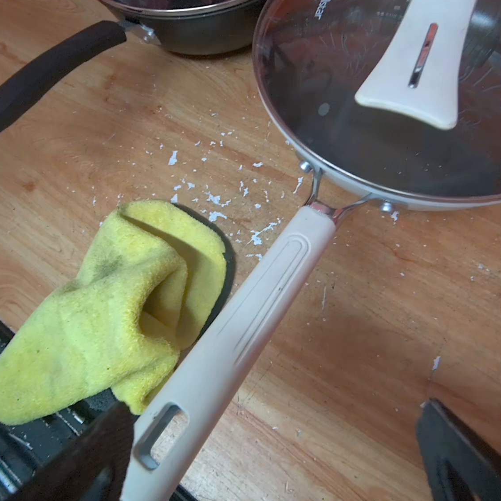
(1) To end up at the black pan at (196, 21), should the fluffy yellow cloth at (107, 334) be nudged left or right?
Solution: right
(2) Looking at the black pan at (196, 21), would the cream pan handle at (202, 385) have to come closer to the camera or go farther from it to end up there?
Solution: farther
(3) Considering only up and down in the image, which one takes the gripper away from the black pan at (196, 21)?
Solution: down
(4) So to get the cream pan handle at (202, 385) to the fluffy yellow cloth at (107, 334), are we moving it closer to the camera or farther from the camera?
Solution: farther
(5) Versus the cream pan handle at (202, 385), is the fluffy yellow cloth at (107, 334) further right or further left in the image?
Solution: left
